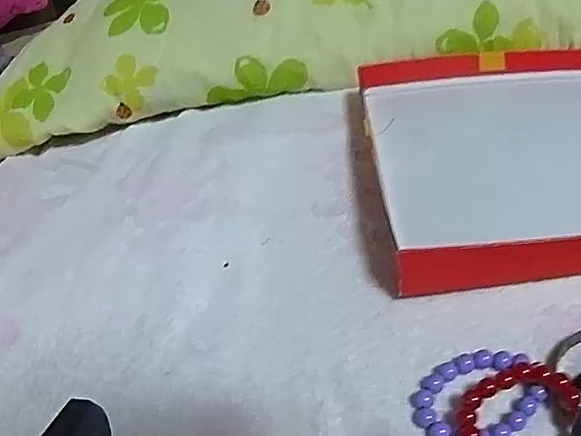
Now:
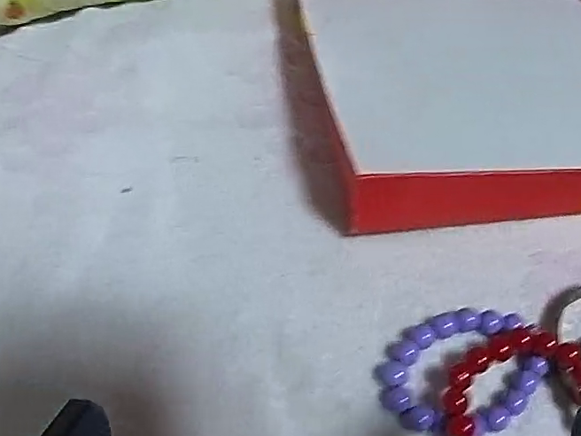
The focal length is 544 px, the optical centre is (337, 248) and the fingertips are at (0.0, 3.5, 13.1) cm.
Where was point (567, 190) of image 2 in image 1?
[578, 254]
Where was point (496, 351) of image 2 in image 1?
[501, 380]
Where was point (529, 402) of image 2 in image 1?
[529, 421]
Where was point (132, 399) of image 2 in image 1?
[220, 420]
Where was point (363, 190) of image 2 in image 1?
[406, 261]
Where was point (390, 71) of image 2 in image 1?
[438, 162]
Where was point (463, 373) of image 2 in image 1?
[474, 397]
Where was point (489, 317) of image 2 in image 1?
[501, 356]
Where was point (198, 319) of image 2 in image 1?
[277, 361]
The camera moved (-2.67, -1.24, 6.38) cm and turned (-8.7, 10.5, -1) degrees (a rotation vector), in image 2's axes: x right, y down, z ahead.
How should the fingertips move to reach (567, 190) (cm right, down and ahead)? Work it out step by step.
In image 1: (578, 254)
Lens distortion: significant, but it mostly cancels in the depth
With the camera's turn undone = (578, 254) rotated by (8.7, -10.5, 1) degrees = (469, 176)
Shift in x = 469 − 567 = -98 px
Pixels from centre = 469 − 337 = 132 px
Depth = (focal length × move right − pixels from centre × move ahead) / shift = (544 × (-2.67) − 132 × 6.38) / (-98) = (-1452.48 − 842.16) / (-98) = -2294.64 / (-98) = 23.4 cm
Right of the camera ≈ 10.6 cm
Down from the camera ≈ -2.7 cm
From the fingertips = (right, down, depth) − fingertips = (10.6, -2.7, 23.4) − (0.0, 3.5, 13.1) = (10.6, -6.2, 10.3) cm
Would the fingertips close on that exact spot? no
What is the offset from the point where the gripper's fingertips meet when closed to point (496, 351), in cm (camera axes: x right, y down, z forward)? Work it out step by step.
In image 1: (501, 380)
Lens distortion: small
With the camera's turn undone = (501, 380) rotated by (8.7, -10.5, 1) degrees = (393, 293)
Shift in x = 393 − 496 = -103 px
Pixels from centre = 393 − 337 = 56 px
Depth = (focal length × move right − pixels from centre × move ahead) / shift = (544 × (-2.67) − 56 × 6.38) / (-103) = (-1452.48 − 357.28) / (-103) = -1809.76 / (-103) = 17.6 cm
Right of the camera ≈ 5.4 cm
Down from the camera ≈ 3.5 cm
From the fingertips = (right, down, depth) − fingertips = (5.4, 3.5, 17.6) − (0.0, 3.5, 13.1) = (5.4, 0.0, 4.5) cm
Would the fingertips close on that exact spot? no
